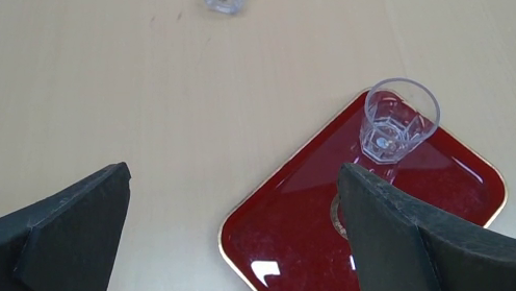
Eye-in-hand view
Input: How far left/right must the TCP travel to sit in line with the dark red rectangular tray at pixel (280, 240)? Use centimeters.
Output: 3.4 centimeters right.
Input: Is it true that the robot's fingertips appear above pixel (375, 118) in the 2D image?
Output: No.
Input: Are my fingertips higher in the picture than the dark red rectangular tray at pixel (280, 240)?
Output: Yes.
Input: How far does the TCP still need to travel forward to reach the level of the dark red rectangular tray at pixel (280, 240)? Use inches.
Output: 2.8 inches.
